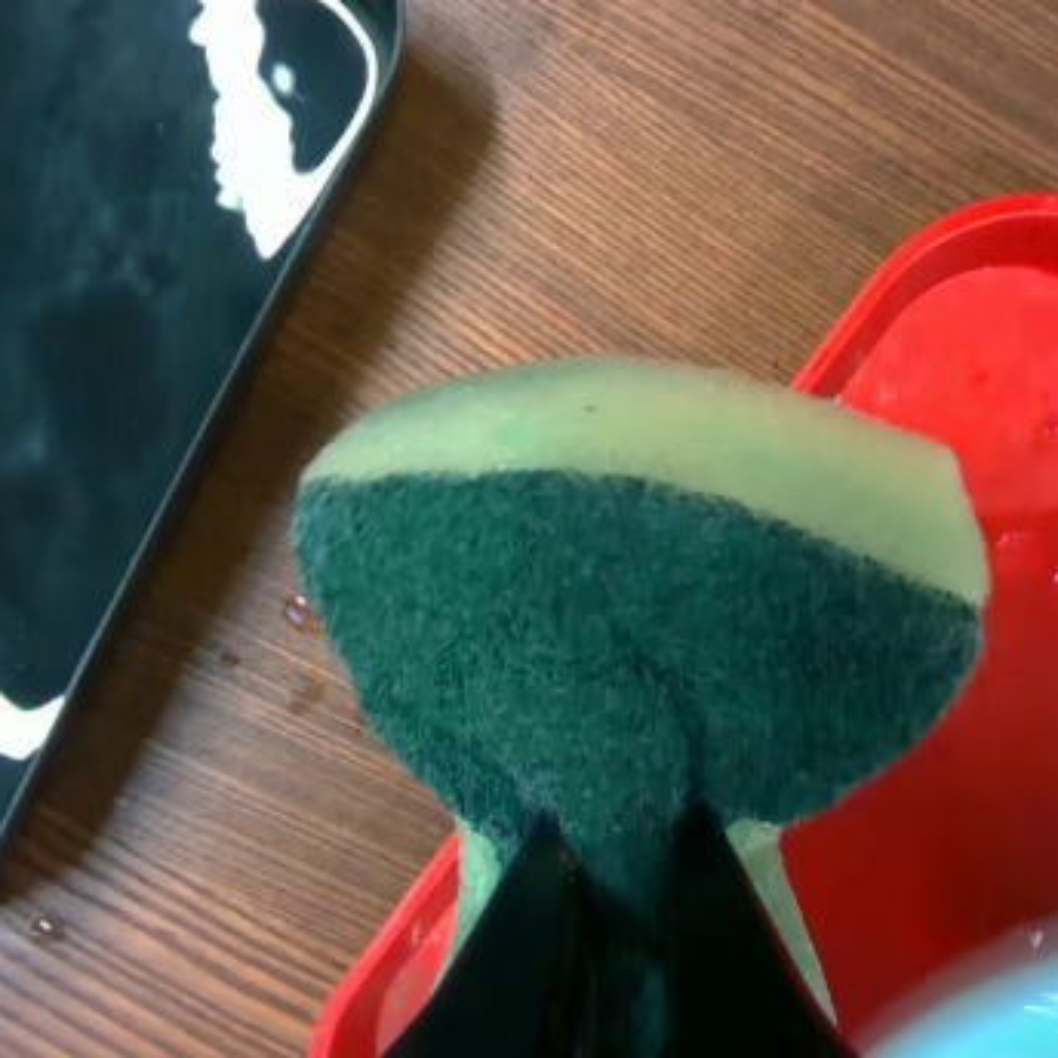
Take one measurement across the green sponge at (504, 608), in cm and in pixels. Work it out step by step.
Real span ~ 5.8 cm
Edges: (296, 517), (873, 770)
Apparent span = sqrt((873 - 296)**2 + (770 - 517)**2) = 630 px
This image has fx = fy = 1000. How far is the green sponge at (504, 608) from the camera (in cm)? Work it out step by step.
Depth = focal length * real span / apparent span = 1000 * 5.8 / 630 = 9.2 cm
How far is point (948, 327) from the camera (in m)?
0.23
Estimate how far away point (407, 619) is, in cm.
8.7
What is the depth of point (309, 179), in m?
0.22
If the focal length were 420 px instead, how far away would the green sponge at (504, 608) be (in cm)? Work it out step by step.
Depth = focal length * real span / apparent span = 420 * 5.8 / 630 = 3.9 cm
